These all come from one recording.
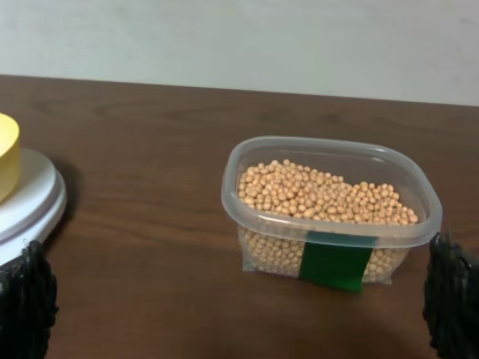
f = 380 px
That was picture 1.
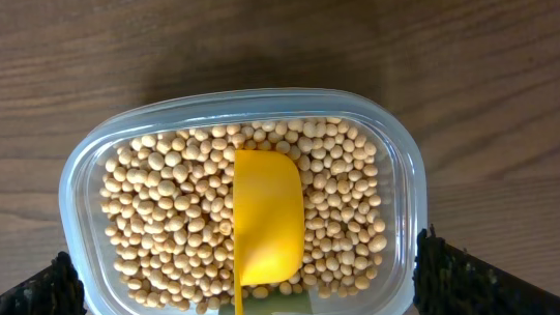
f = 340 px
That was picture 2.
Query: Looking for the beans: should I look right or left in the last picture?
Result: left
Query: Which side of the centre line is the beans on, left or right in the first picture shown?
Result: right
